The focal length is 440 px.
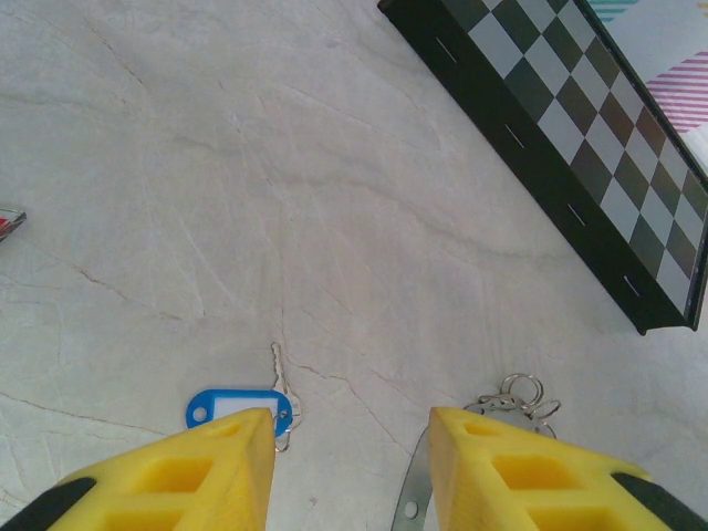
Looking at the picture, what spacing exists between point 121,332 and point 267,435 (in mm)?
130

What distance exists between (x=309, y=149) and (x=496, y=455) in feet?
0.71

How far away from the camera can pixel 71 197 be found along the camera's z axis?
0.622 ft

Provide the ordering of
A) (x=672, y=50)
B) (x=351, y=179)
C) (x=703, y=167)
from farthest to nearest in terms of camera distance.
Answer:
(x=703, y=167) > (x=672, y=50) > (x=351, y=179)

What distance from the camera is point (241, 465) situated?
6.8cm

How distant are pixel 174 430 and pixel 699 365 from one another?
482 mm

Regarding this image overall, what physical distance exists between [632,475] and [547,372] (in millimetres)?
273

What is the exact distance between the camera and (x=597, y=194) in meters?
0.33

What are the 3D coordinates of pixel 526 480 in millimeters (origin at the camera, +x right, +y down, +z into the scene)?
(30, 36, 73)

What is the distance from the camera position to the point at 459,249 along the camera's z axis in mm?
298

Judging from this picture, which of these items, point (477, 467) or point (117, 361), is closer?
point (477, 467)

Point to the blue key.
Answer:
(238,406)

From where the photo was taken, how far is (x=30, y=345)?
0.17 m

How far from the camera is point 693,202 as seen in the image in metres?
0.40

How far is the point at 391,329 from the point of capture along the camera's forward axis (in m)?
0.26

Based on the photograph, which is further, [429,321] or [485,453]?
[429,321]

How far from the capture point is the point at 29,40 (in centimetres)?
19.6

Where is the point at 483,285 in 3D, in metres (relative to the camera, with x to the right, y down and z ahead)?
(0.094, 0.013, 0.301)
